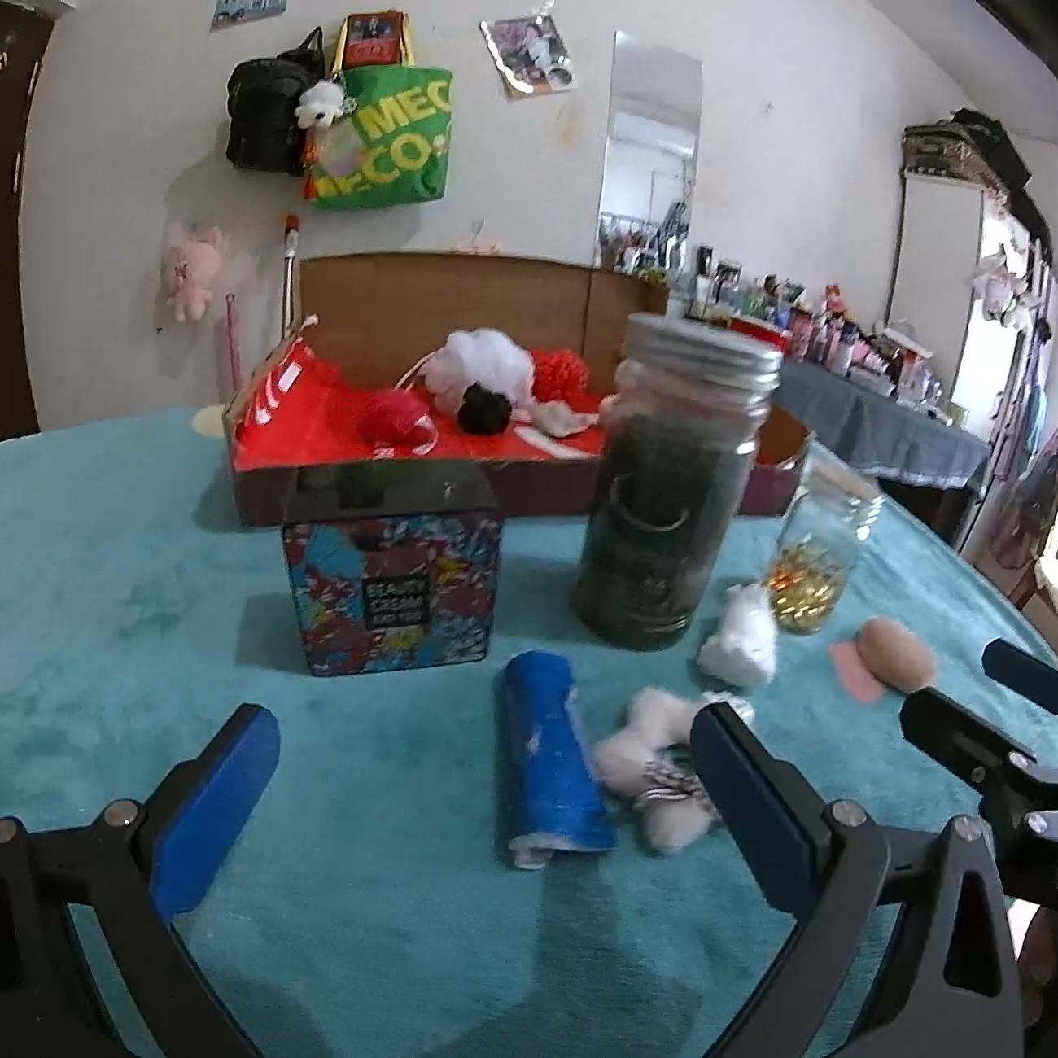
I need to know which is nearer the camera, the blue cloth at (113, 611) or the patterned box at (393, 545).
patterned box
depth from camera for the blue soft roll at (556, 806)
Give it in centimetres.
12
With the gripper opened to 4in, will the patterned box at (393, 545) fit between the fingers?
yep
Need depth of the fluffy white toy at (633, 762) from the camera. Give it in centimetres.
14
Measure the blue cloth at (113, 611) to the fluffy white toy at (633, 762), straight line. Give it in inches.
9
